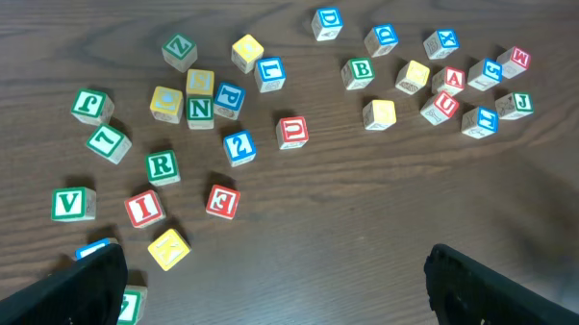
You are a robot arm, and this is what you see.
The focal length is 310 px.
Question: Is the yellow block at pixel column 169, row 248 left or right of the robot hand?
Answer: left

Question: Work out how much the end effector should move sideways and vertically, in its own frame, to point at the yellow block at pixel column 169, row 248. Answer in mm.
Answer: left by 103 millimetres, then down by 151 millimetres

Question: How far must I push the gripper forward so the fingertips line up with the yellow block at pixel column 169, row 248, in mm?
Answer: about 166 millimetres

